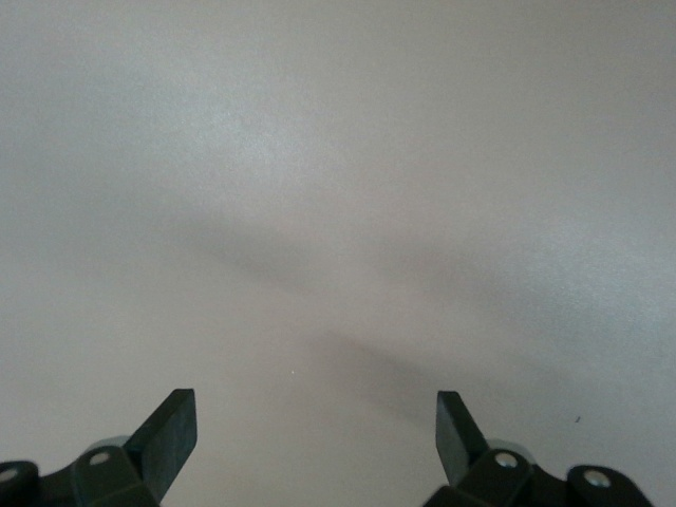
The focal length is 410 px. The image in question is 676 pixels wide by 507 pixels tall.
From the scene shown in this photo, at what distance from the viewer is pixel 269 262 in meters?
0.290

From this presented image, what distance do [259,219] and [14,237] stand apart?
7.47 inches

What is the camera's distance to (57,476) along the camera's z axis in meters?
0.104

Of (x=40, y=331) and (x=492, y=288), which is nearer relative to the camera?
(x=492, y=288)

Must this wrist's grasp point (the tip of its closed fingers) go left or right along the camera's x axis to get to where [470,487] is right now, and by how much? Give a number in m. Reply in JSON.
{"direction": "right", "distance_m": 0.039}

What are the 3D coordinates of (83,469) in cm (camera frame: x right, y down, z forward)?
(-6.3, 5.2, 9.9)

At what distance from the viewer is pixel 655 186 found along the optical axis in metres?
0.261

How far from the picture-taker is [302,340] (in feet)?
0.969

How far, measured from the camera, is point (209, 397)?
12.13 inches

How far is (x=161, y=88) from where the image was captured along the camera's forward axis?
0.280 m

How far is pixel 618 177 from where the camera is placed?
262 mm

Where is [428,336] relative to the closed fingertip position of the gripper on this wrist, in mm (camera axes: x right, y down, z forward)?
(71, -7, 122)

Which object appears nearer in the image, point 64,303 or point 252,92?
point 252,92

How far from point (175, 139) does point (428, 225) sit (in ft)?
0.605

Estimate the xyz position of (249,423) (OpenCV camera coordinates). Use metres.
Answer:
(-0.069, 0.125, 0.308)

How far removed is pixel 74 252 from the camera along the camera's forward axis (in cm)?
30.2

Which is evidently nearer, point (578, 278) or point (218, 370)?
point (578, 278)

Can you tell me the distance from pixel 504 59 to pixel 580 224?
0.386ft

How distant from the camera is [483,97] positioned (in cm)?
26.3

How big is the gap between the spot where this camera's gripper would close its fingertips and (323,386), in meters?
0.138

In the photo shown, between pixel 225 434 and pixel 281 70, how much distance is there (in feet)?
0.877

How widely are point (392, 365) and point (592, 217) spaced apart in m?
0.167

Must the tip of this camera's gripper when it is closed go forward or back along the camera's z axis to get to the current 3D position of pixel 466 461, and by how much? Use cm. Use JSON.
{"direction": "back", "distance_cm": 4.9}

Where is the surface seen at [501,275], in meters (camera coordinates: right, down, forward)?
(0.108, 0.012, 0.277)

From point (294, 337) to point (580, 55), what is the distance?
0.264m
